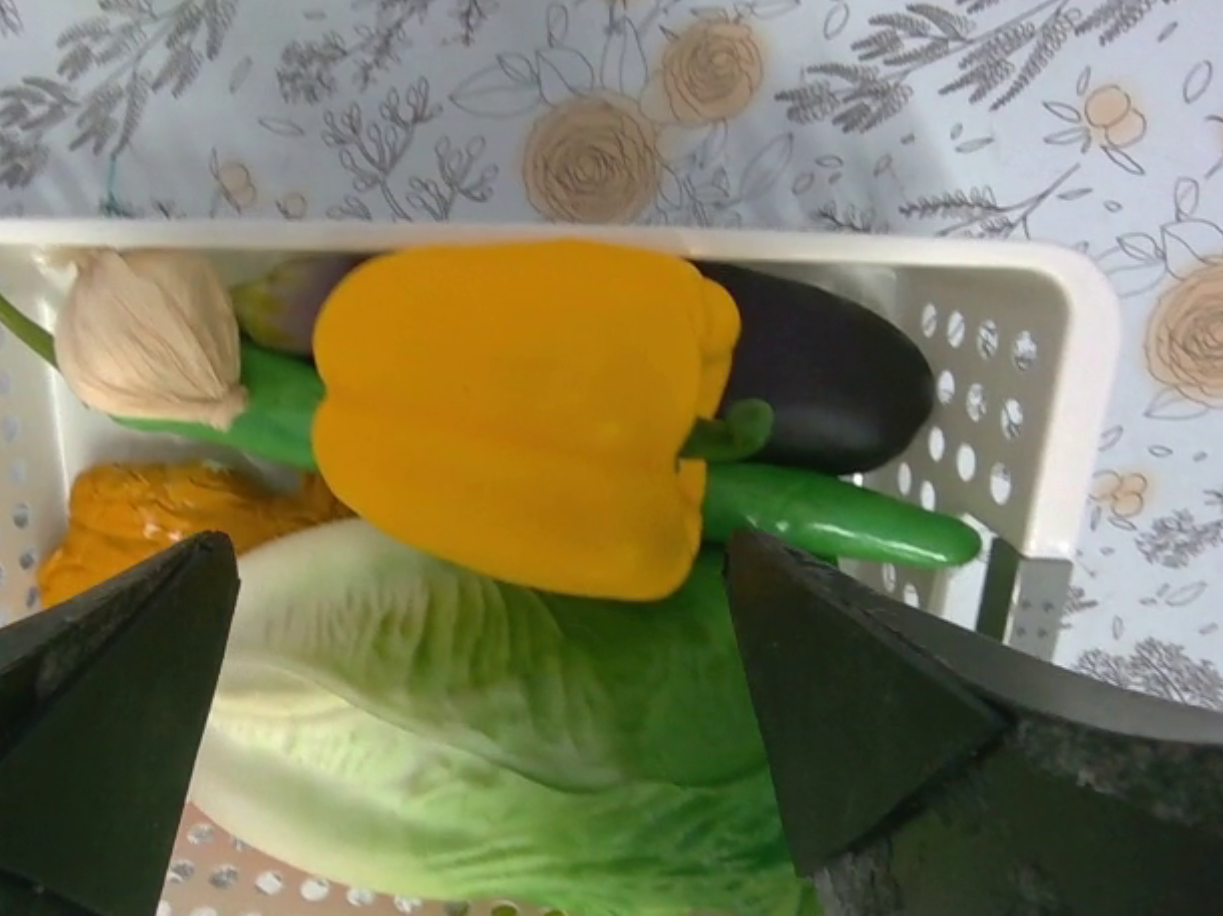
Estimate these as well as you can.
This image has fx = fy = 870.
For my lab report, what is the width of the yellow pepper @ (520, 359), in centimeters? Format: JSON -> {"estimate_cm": 7.5}
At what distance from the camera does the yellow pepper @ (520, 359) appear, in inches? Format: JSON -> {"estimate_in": 6.6}
